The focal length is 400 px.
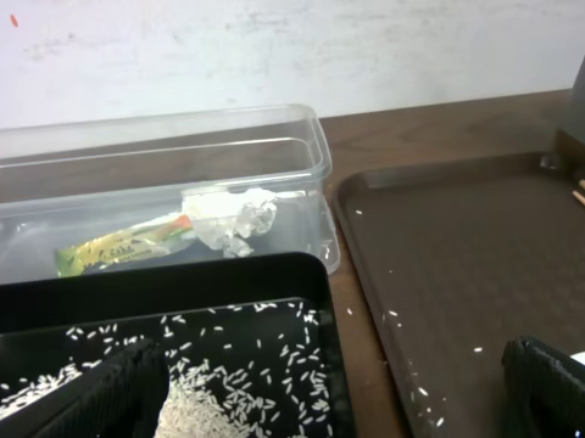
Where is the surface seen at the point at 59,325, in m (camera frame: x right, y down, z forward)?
(-0.174, 0.080, 0.315)

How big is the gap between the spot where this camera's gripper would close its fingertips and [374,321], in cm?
19.7

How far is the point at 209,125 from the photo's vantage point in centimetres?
38.7

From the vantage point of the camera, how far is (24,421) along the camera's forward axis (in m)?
0.06

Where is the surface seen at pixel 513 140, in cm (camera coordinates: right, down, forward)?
(30.1, -10.7, 50.9)

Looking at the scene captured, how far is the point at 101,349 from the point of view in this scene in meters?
0.29

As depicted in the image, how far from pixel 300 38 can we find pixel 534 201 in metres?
0.36

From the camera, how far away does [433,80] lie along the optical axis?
23.57 inches

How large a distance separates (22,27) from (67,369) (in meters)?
0.42

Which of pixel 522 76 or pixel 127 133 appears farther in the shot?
pixel 522 76

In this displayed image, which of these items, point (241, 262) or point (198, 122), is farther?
point (198, 122)

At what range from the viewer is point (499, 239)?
13.83 inches

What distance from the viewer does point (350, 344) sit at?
27.7cm

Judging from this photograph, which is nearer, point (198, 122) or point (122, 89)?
point (198, 122)

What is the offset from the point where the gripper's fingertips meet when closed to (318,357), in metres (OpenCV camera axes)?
(0.009, 0.061, 0.175)

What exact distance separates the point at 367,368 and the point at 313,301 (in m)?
0.07

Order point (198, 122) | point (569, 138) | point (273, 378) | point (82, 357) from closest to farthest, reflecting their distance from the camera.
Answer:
point (273, 378)
point (82, 357)
point (198, 122)
point (569, 138)

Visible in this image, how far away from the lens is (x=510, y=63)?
1.967ft

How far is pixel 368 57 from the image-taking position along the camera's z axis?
56.7cm

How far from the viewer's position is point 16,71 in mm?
519

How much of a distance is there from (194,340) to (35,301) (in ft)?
0.39

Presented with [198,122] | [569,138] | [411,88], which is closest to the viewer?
[198,122]

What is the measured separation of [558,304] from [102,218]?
34.2 cm

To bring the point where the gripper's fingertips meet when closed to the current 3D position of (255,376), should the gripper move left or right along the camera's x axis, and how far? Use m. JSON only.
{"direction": "left", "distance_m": 0.033}

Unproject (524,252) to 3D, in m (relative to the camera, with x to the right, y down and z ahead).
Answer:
(0.207, 0.030, 0.333)

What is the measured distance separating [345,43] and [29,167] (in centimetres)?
40.8

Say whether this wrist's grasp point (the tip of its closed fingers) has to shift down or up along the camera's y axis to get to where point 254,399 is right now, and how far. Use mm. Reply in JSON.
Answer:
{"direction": "down", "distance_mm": 79}
